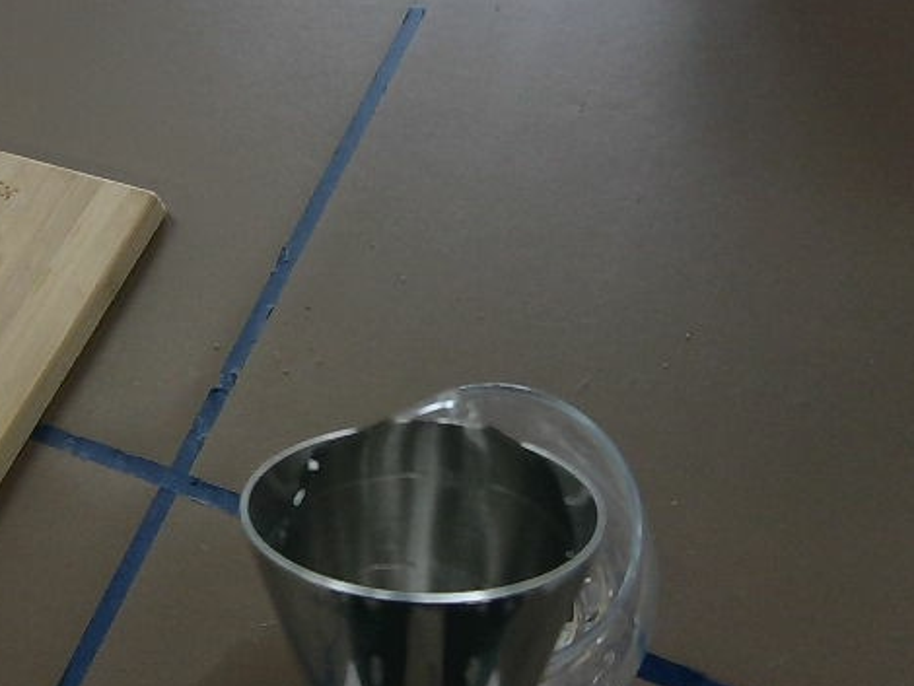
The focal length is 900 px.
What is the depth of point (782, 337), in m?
0.405
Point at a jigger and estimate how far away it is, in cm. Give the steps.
Location: (428, 648)
Opposite edges: (275, 604), (572, 604)
Apparent span = 572 - 275 = 297 px
Actual span ~ 6.0 cm
Distance from the camera = focal length * actual span / apparent span = 900 * 6.0 / 297 = 18.2 cm
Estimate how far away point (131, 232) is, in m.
0.491
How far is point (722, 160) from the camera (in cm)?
45.8
